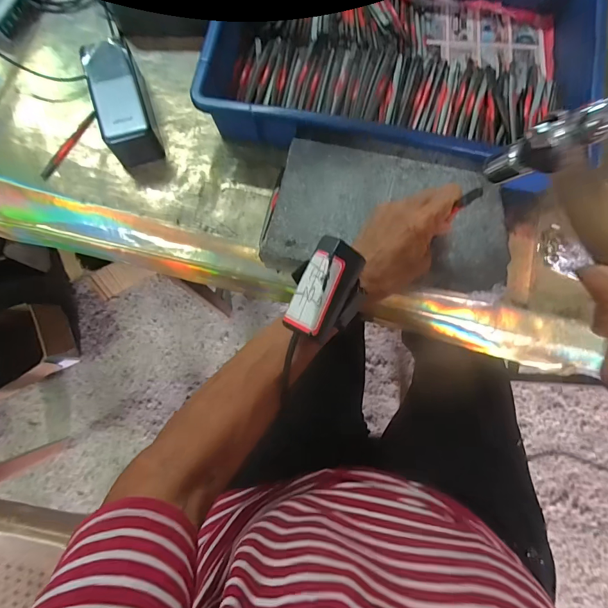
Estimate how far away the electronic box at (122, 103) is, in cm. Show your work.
Edge pixels: (103, 40), (139, 167)
Real span ≈ 15.2 cm
Span in the image = √((139 − 103)² + (167 − 40)²) = 132 px
Focal length ≈ 360 px
Distance from the camera = focal length × real span / span in the image = 360 × 15.2 / 132 = 41.5 cm
